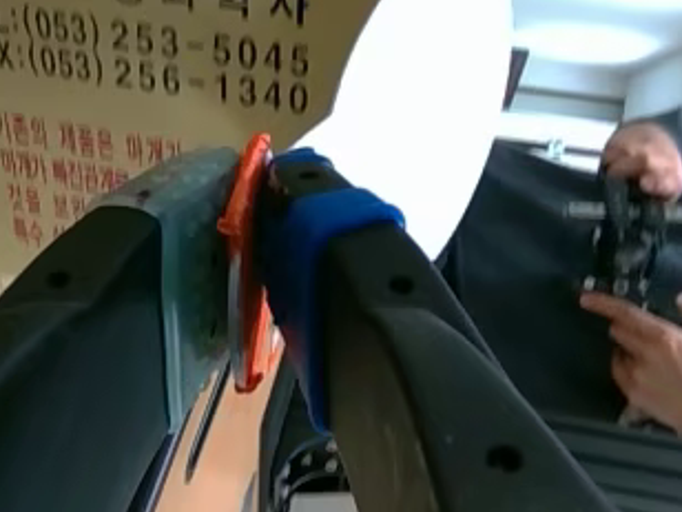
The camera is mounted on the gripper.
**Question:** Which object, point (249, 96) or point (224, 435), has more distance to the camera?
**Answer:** point (224, 435)

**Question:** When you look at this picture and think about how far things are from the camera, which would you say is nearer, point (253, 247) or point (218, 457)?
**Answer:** point (253, 247)

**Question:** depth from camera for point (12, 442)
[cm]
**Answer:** 7.0 cm

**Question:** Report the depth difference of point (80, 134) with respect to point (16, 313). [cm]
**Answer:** 10.2 cm

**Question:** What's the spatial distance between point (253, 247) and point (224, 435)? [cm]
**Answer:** 49.6 cm

